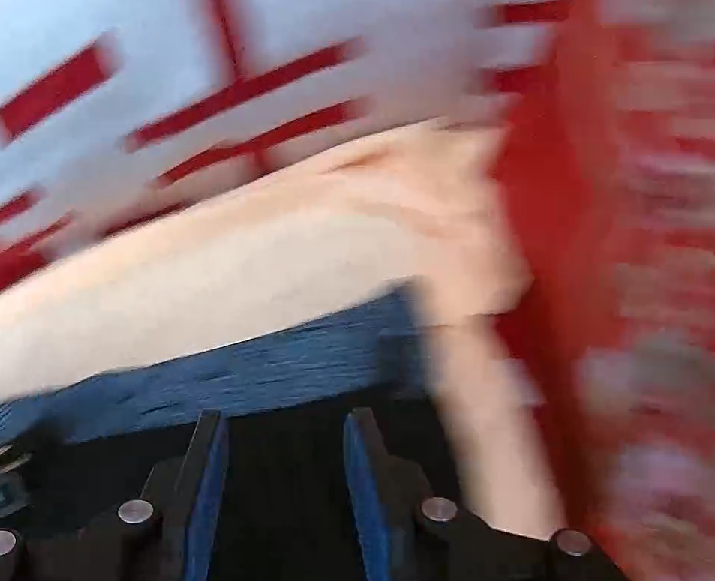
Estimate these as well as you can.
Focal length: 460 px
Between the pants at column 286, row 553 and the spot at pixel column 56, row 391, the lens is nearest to the pants at column 286, row 553.
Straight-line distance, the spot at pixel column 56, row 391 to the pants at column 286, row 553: 15.4 centimeters.
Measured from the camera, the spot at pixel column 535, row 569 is 6.5 centimeters away.
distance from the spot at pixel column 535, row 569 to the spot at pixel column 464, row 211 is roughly 18.2 centimeters
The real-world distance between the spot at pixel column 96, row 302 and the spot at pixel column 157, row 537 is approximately 19.9 centimeters.
